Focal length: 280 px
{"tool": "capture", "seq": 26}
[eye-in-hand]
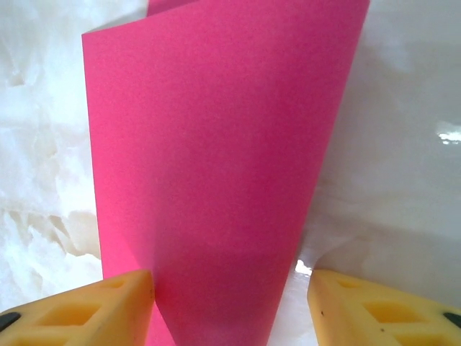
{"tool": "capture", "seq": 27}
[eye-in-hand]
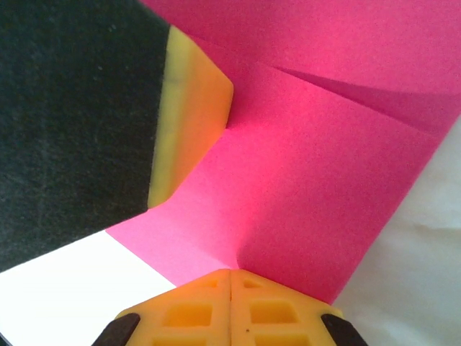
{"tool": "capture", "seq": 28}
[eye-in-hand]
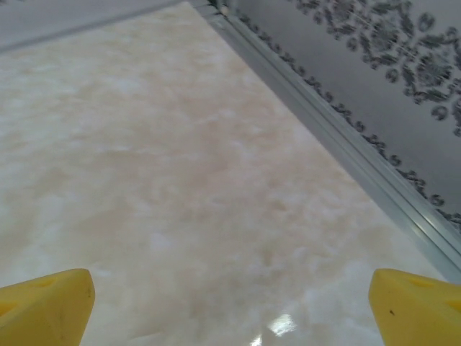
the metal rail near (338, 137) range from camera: 30.8cm
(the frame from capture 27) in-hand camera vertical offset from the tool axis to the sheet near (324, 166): Up 4.2cm
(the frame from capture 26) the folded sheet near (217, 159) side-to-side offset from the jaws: Left 0.5cm
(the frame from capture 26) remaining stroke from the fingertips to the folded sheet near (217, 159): 1.2cm
